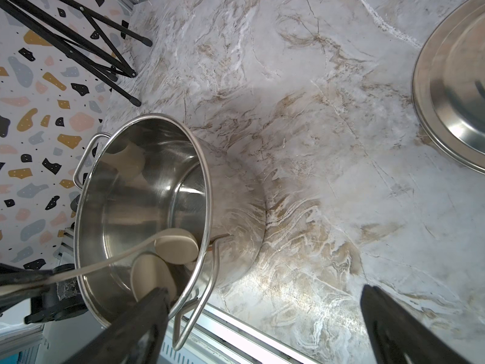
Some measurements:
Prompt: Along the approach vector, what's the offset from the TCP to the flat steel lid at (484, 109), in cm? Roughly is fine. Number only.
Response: 21

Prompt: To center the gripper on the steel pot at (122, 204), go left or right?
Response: left

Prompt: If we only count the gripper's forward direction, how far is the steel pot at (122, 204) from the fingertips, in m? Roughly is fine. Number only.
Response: 0.26

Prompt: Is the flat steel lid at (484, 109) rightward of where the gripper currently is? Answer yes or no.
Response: Yes.

